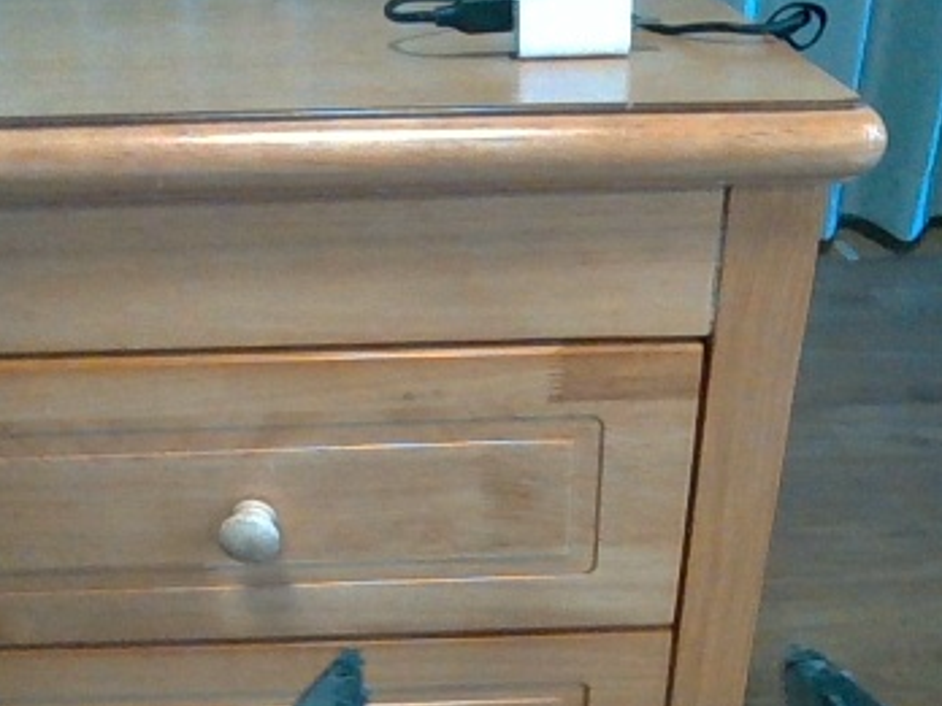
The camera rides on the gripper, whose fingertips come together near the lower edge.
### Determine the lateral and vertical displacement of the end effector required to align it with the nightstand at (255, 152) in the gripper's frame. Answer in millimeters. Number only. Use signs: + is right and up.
-83, -31

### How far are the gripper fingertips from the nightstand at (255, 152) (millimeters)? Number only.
305

